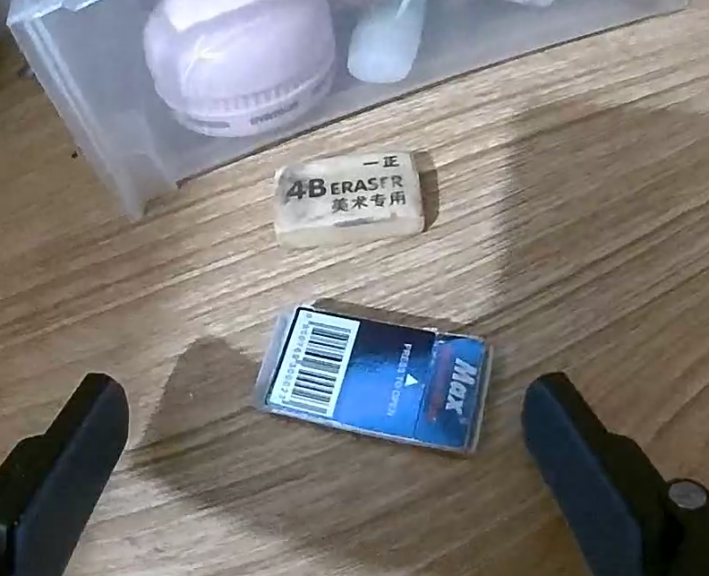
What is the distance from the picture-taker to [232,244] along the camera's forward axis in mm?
153

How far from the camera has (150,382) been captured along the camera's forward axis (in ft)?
0.439

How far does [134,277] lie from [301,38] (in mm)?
82

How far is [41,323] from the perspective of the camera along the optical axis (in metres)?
0.145

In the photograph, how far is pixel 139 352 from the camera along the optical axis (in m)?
0.138

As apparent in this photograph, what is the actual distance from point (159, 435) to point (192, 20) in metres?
0.102

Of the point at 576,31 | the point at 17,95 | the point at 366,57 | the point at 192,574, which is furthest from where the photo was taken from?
the point at 17,95

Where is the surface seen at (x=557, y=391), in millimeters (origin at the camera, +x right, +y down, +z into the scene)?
(40, 21, 102)

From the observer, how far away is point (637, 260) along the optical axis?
0.139 m

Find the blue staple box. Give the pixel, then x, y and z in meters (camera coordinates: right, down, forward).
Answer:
(376, 381), at (0.005, 0.021, 0.122)

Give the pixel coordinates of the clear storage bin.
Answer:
[112,47]

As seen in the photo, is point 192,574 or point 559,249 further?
point 559,249

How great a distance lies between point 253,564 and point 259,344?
5.5 centimetres

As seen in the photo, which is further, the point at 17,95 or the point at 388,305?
the point at 17,95

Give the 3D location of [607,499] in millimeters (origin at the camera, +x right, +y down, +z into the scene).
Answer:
(40, 34, 77)

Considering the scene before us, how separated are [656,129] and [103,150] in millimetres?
173

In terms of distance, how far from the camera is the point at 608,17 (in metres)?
0.180

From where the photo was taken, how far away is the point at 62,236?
16.0cm

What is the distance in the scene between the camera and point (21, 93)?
0.663 ft
